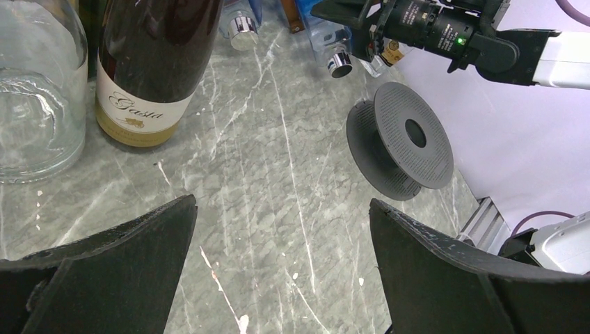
Prompt: To end up at the grey spool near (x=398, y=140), should the bottle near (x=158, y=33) be nudged left or right? Format: JSON
Response: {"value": "right"}

Prompt: If the grey spool is the reference, is the bottle closer to the camera or farther away? Format: JSON
Response: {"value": "closer"}

Prompt: Toward the bottle in the image: is the grey spool moved up or down? Format: JSON
Response: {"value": "up"}

